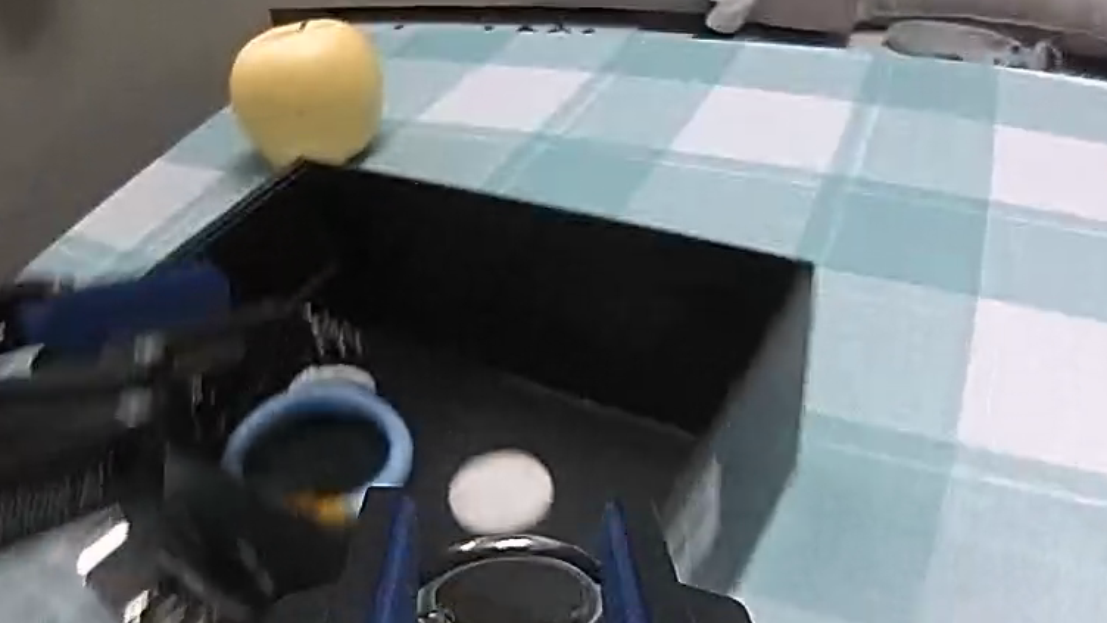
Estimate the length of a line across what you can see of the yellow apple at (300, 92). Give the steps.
True size ~ 7.4 cm
Opposite edges: (230, 97), (383, 88)
Size in pixels = sqrt((383 - 230)**2 + (97 - 88)**2) = 153 px
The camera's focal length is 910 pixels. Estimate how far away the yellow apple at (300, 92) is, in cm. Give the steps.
Depth = focal length * true size / size in pixels = 910 * 7.4 / 153 = 44.0 cm
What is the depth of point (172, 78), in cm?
54.0
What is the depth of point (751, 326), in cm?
22.9
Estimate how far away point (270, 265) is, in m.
0.290
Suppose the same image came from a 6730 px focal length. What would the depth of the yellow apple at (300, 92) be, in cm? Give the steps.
Depth = focal length * true size / size in pixels = 6730 * 7.4 / 153 = 325.5 cm
